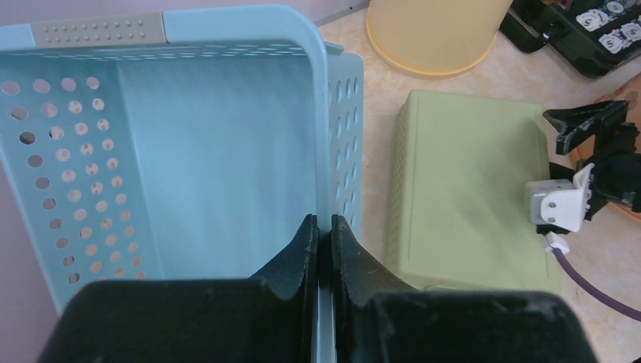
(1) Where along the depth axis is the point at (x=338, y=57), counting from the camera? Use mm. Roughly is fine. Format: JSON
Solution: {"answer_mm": 127}
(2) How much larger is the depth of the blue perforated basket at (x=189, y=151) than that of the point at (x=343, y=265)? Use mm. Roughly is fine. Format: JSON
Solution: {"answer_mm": 135}
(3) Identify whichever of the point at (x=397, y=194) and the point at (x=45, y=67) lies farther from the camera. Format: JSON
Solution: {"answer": "point at (x=397, y=194)"}
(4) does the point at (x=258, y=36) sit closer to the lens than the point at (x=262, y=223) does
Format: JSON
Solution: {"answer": true}
